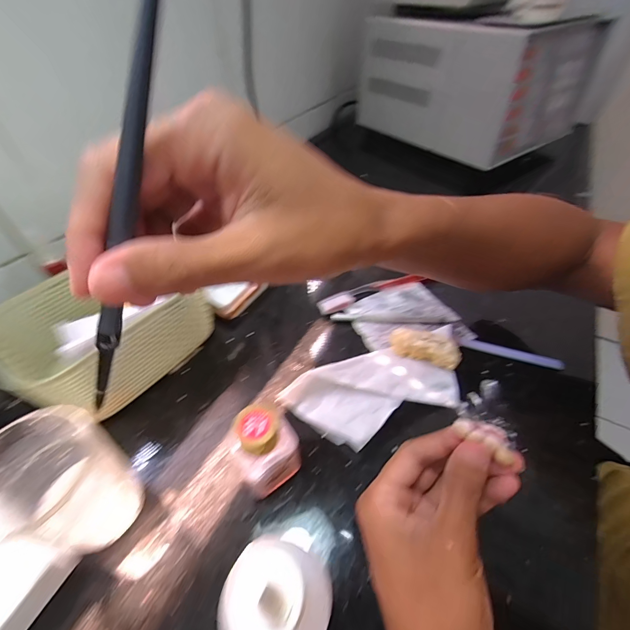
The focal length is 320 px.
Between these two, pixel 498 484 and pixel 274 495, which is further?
pixel 274 495

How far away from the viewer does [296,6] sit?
3.122 ft

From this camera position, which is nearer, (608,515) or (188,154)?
(188,154)

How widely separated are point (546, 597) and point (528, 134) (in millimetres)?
772

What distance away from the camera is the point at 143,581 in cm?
20.9

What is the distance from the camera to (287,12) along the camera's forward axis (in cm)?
99.6

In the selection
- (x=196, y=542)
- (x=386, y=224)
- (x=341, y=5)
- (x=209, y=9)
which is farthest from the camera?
(x=341, y=5)

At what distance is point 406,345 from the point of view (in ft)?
1.00

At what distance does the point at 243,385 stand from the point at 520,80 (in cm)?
65.6

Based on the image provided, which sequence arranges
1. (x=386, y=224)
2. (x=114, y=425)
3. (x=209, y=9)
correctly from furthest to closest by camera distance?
(x=209, y=9) → (x=114, y=425) → (x=386, y=224)

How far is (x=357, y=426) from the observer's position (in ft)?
0.88

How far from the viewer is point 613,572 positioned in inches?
12.64

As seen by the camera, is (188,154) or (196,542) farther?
(196,542)

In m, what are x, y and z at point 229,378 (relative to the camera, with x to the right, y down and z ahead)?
(-0.085, 0.063, 0.317)

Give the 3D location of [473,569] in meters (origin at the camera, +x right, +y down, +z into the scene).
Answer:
(0.078, 0.125, 0.158)

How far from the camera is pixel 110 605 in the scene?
0.20m

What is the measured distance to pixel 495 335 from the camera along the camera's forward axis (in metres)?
0.41

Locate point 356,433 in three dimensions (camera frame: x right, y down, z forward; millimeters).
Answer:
(34, 97, 262)

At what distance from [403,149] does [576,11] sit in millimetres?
315

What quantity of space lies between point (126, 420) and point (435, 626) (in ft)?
0.84

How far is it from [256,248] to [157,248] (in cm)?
3.3

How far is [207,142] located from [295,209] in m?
0.04

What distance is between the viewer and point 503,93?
0.53 metres
